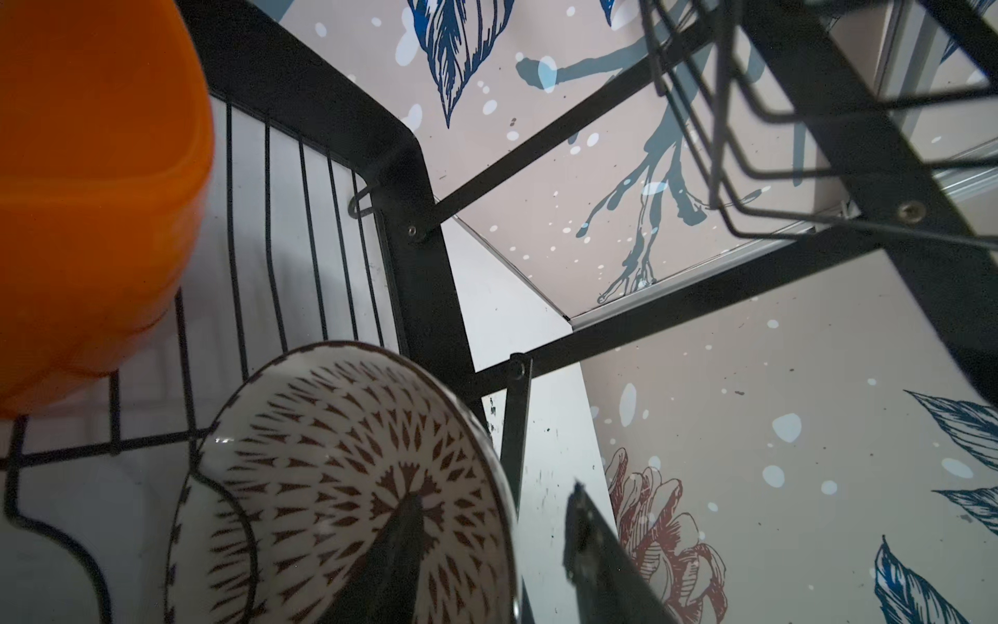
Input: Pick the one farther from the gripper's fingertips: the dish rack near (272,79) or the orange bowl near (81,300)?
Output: The dish rack.
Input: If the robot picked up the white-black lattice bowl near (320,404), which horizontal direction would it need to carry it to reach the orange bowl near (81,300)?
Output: Left.
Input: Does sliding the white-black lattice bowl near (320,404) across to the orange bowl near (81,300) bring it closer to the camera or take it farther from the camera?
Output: Closer.
